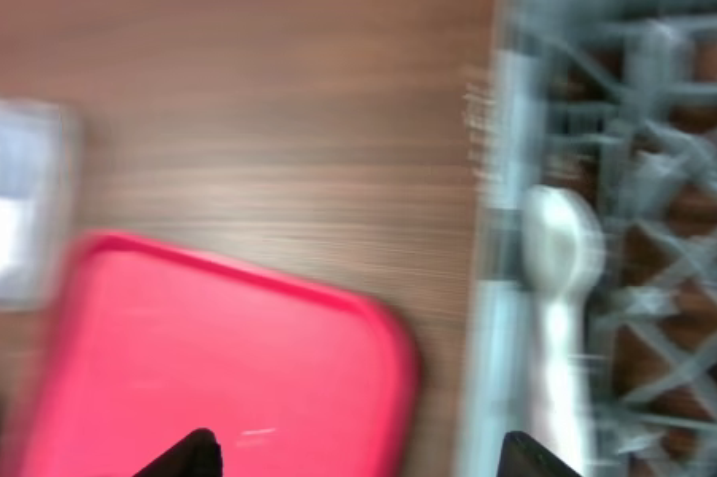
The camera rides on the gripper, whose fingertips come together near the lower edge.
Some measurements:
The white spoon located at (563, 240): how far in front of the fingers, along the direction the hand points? 15.3 cm
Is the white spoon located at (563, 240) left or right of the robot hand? Right
